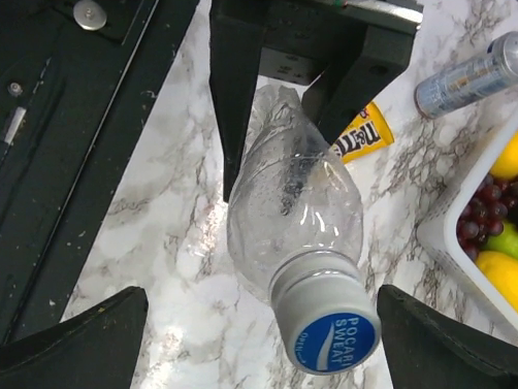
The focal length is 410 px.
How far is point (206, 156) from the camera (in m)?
0.433
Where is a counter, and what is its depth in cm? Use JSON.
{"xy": [181, 302], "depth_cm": 42.0}
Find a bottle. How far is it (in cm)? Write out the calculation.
Position in the image: (289, 215)
Edges: (242, 273), (362, 202)
Size in the image = √((362 − 242)² + (273 − 202)²) = 139 px
Physical size ≈ 5.8 cm
Depth = focal length × physical size ÷ size in the image = 410 × 5.8 ÷ 139 = 17.1 cm
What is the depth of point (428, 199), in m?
0.532
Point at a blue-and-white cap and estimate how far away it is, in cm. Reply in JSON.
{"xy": [328, 328], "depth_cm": 11.8}
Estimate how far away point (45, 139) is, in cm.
38.1
